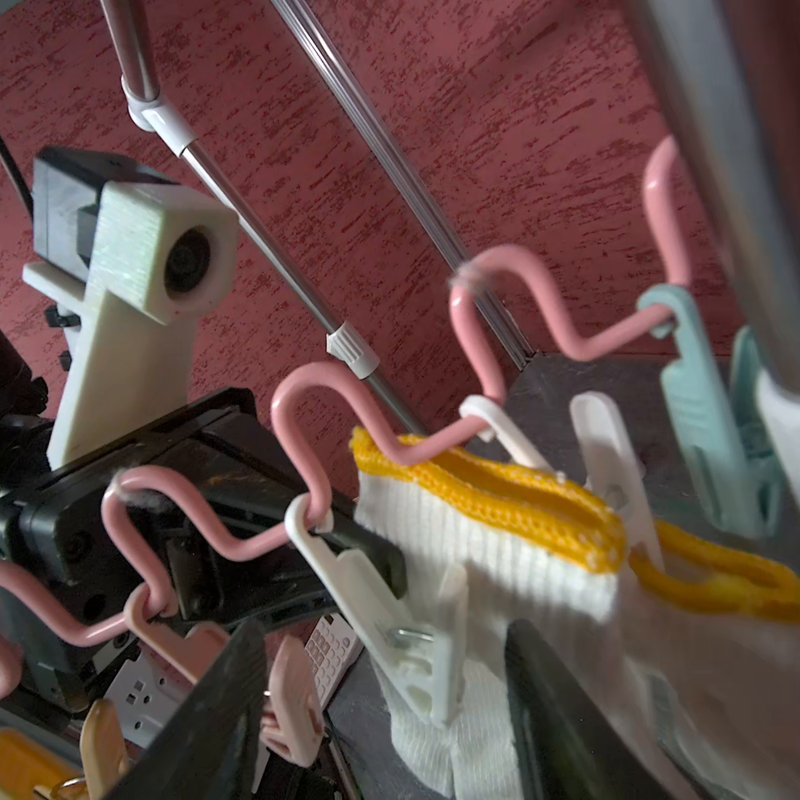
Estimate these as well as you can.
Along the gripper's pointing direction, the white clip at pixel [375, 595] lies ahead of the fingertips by 2.3 cm.
